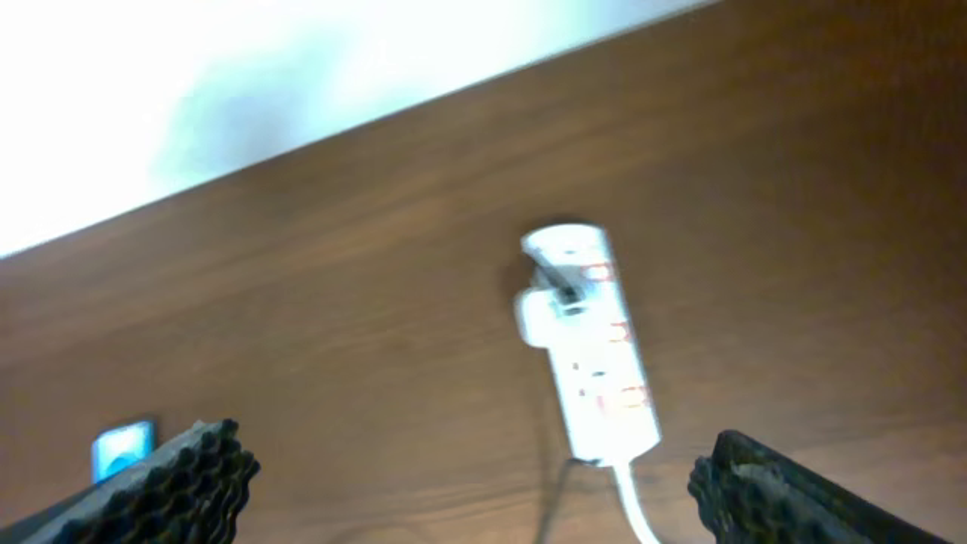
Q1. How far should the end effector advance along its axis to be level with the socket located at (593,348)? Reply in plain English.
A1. Ignoring sideways offset, the socket located at (593,348) is ahead of the fingertips along the gripper's axis by 28.1cm.

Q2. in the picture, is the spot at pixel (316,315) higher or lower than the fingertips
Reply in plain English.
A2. The spot at pixel (316,315) is higher in the picture.

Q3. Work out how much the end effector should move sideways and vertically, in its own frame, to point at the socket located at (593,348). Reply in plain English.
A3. Aligning the claw with the socket located at (593,348) in the gripper's frame takes 9.5cm to the right and 16.2cm down.

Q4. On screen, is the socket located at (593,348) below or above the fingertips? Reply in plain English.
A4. The socket located at (593,348) appears above the fingertips in the picture.

